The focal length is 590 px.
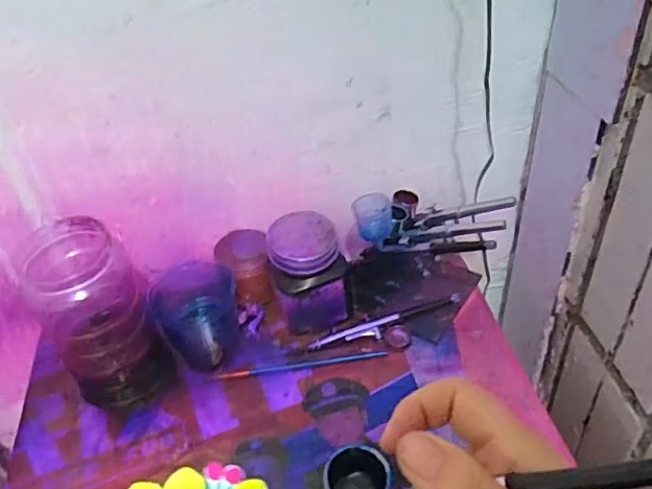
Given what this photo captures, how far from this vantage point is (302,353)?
1.812 ft

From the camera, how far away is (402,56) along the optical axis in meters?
0.52

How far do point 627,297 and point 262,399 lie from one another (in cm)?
32.1

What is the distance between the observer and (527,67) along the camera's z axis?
1.793ft

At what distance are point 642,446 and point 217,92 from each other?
0.48 m

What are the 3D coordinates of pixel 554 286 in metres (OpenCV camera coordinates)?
(0.232, 0.043, 0.601)

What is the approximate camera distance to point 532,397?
0.49m

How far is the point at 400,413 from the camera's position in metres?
0.25

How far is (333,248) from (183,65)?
0.20 metres

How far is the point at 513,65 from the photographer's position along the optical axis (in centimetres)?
55.0

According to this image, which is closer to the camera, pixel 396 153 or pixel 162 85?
pixel 162 85

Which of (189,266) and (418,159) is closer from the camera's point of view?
(189,266)

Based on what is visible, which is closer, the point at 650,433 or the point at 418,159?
the point at 650,433

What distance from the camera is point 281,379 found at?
1.741 ft

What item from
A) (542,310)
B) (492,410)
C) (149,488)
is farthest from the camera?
(542,310)

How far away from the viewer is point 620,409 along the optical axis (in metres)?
0.54

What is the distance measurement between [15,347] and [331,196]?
0.39 meters

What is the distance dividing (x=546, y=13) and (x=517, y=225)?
23.7 cm

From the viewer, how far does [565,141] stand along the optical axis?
0.52 metres

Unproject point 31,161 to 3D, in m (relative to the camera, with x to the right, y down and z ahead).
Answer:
(-0.254, -0.072, 0.510)

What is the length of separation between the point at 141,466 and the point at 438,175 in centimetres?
38.6

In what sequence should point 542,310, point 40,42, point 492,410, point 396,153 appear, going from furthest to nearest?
1. point 542,310
2. point 396,153
3. point 40,42
4. point 492,410

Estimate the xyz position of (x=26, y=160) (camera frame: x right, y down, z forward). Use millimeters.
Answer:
(-258, -72, 509)
